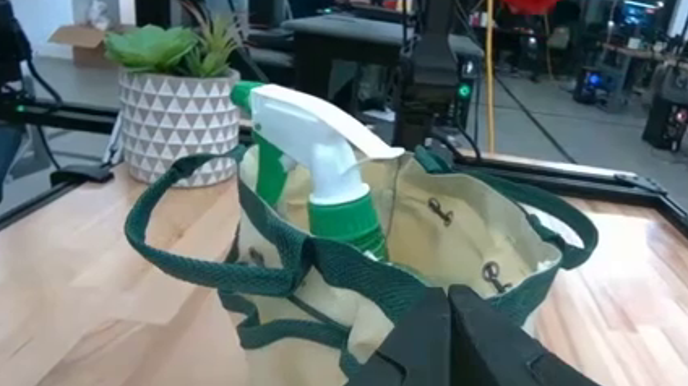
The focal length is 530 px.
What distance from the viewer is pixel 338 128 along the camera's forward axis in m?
0.223

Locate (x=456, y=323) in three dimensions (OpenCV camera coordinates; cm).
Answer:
(1.9, 2.2, 8.4)

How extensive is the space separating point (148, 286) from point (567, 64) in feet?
20.869

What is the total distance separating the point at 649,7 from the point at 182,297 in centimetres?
604.7

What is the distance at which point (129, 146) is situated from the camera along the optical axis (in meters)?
0.624

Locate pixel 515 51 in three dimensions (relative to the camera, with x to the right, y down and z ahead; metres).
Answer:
(2.129, -1.756, 6.396)

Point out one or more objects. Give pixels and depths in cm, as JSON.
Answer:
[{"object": "green spray bottle", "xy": [322, 167], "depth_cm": 23.0}]

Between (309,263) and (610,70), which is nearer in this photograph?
(309,263)

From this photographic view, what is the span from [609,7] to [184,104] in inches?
234.66

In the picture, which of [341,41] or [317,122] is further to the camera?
[341,41]

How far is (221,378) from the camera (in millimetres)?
334

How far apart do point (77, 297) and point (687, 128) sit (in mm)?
5884

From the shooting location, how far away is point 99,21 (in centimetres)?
580.0

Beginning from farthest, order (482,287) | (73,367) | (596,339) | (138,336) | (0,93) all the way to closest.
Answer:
(0,93), (596,339), (138,336), (73,367), (482,287)

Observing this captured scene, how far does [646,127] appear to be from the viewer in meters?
5.307

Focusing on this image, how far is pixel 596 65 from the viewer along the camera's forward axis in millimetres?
5742

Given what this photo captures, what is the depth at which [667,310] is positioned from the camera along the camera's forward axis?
45.3 cm

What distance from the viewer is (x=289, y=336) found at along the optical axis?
0.213 m
